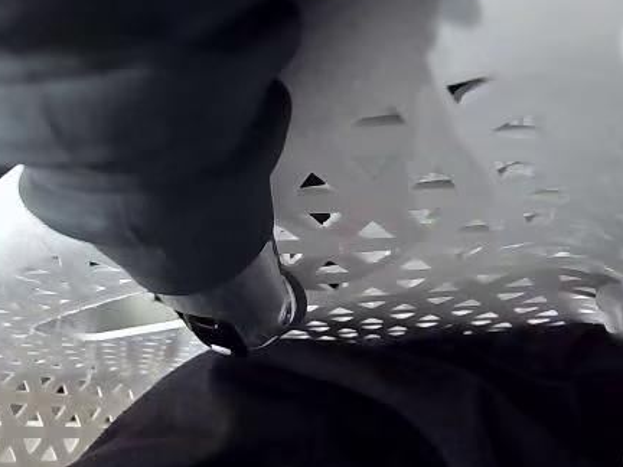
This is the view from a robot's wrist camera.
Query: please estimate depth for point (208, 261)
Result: About 69 millimeters.
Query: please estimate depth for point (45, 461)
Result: About 222 millimeters.
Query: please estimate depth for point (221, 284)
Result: About 75 millimeters.
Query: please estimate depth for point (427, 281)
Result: About 127 millimeters.
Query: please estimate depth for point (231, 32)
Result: About 45 millimeters.
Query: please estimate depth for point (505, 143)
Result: About 69 millimeters.
